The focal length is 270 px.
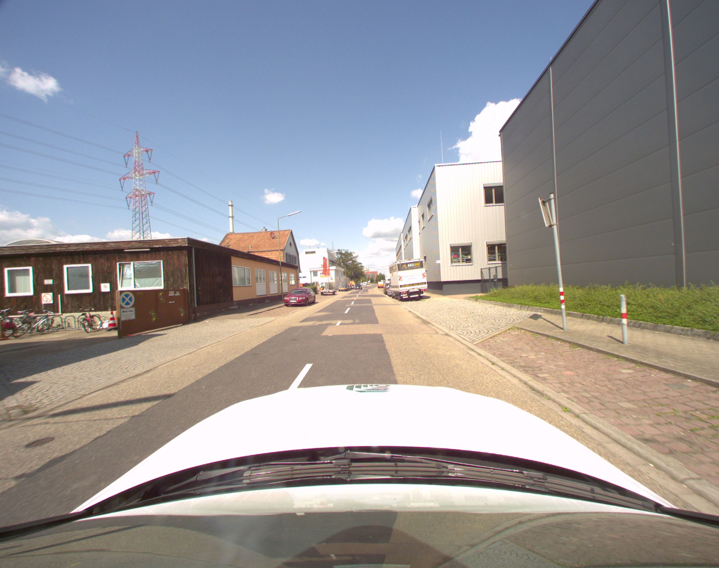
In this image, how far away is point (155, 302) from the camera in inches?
445

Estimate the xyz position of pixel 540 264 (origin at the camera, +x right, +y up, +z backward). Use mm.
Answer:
(9116, 938, -13948)

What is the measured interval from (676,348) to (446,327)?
5.00m

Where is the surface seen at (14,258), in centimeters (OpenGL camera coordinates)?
(-1721, 118, -1323)

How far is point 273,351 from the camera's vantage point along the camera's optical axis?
6.41 m

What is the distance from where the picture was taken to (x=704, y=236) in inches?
266

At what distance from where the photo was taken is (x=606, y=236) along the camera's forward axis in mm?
9737

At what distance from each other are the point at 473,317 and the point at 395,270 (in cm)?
1229

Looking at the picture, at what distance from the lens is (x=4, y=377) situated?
5457 mm

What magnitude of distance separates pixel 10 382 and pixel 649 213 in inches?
636

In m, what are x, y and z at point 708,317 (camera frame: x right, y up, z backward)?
(6.72, -0.69, -5.25)

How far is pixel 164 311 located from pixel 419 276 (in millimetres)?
16297

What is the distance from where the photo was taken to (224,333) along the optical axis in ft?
31.8

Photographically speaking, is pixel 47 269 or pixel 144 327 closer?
pixel 144 327

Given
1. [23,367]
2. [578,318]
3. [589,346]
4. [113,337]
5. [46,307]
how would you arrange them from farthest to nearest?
[46,307] → [113,337] → [578,318] → [23,367] → [589,346]

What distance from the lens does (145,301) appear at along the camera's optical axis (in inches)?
425

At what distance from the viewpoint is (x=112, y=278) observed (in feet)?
43.6

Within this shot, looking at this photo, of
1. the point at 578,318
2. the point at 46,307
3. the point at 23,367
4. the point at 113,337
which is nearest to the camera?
the point at 23,367

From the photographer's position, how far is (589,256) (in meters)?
10.6

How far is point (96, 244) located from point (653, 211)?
22.2 meters

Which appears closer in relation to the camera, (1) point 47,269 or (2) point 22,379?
(2) point 22,379

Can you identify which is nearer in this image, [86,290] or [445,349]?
[445,349]

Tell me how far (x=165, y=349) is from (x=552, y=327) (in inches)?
417
